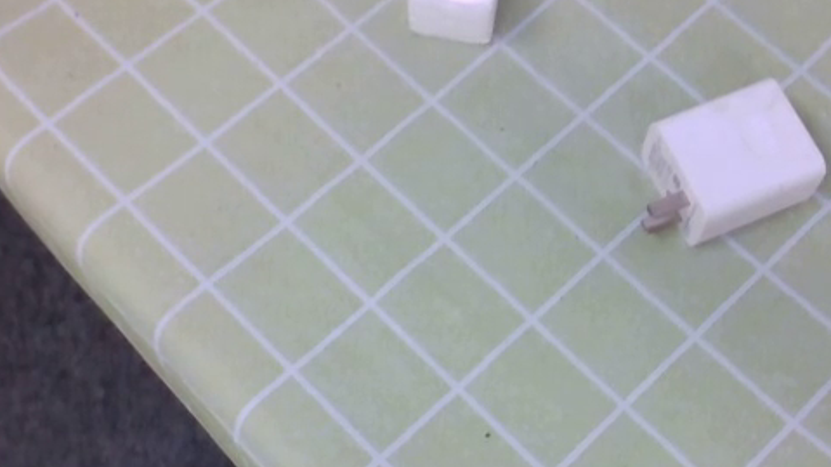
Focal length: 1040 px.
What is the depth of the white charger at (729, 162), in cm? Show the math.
Real size ≈ 5.7 cm
Endpoints: (658, 190), (806, 132)
Size in pixels = √((806 - 658)² + (190 - 132)²) = 159 px
Depth = focal length · real size / size in pixels = 1040 · 5.7 / 159 = 37.3 cm
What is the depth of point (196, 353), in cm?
39.2
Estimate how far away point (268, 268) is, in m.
0.40
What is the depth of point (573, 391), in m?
0.39
